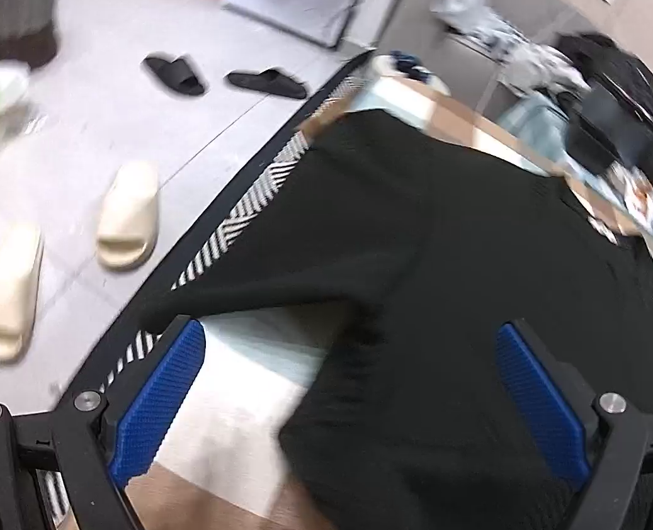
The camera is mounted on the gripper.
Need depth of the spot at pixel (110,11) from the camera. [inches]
53.0 inches.
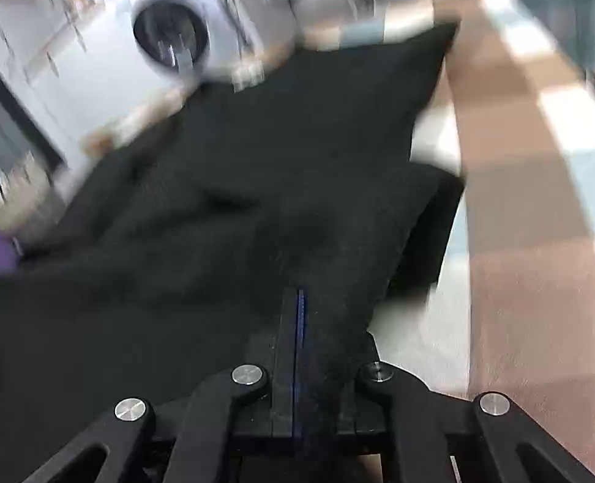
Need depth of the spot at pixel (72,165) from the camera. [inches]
121.6 inches.
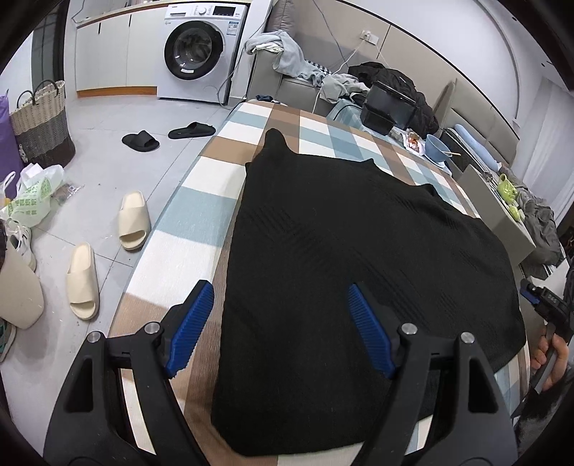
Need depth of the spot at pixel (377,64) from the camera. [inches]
60.6 inches.
